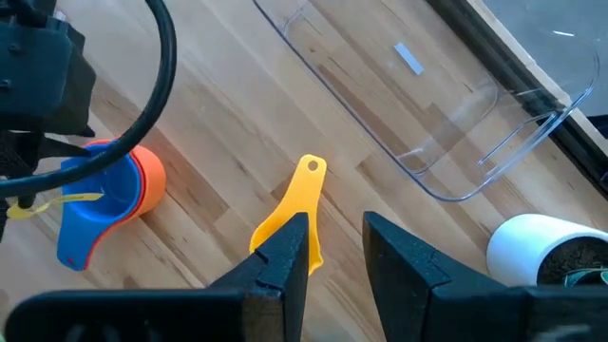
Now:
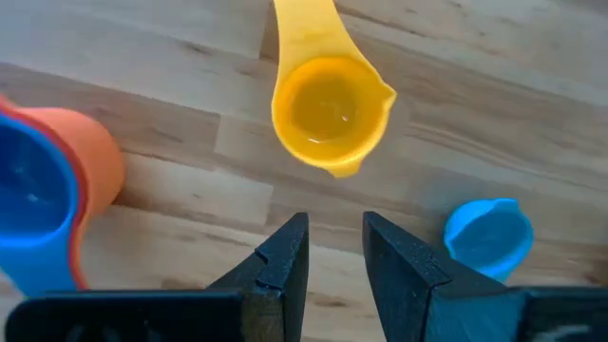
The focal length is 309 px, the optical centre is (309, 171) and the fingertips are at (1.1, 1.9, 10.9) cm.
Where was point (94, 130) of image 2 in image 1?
[159, 171]
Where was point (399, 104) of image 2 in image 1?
[324, 266]
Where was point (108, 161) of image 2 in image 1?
[156, 192]
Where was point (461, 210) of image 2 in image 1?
out of view
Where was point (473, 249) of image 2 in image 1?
out of view
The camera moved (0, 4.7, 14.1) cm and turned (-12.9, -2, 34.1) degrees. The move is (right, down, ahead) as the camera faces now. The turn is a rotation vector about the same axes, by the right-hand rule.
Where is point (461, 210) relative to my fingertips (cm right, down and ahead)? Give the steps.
Match in image 1: out of view, so can't triangulate
Estimated depth ≈ 24.1 cm
Right of the camera = (x - centre x) · depth / focal length = (461 - 309) · 24.1 / 309 = 11.9 cm
Down from the camera = (y - centre y) · depth / focal length = (210 - 171) · 24.1 / 309 = 3.0 cm
Offset = (right, down, depth) - fingertips = (11.9, 3.0, 24.1) - (1.1, 1.9, 10.9) = (10.8, 1.1, 13.2) cm
Between the fingers? no
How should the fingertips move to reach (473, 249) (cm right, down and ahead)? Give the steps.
Match in image 1: out of view, so can't triangulate
Estimated depth ≈ 23.4 cm
Right of the camera = (x - centre x) · depth / focal length = (473 - 309) · 23.4 / 309 = 12.4 cm
Down from the camera = (y - centre y) · depth / focal length = (249 - 171) · 23.4 / 309 = 5.9 cm
Offset = (right, down, depth) - fingertips = (12.4, 5.9, 23.4) - (1.1, 1.9, 10.9) = (11.3, 4.0, 12.5) cm
Between the fingers? no
